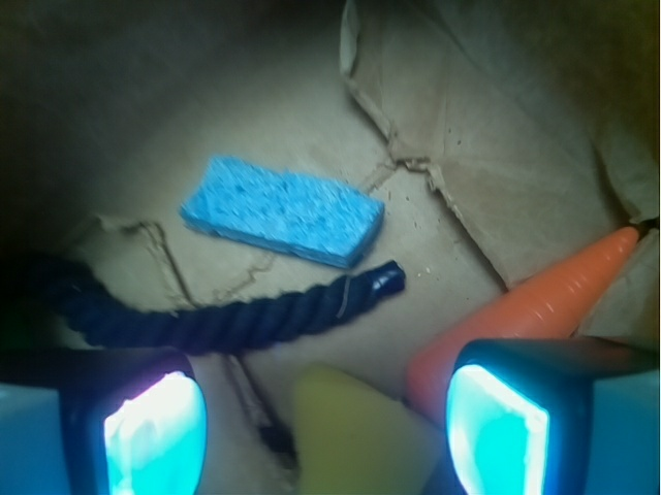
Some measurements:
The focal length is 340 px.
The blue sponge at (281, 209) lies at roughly 12.1 centimetres from the camera.
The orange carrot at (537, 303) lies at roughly 11.1 centimetres from the camera.
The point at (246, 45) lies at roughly 14.2 centimetres from the camera.
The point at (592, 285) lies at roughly 10.9 centimetres from the camera.
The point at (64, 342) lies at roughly 13.8 centimetres from the camera.
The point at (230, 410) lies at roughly 13.0 centimetres from the camera.
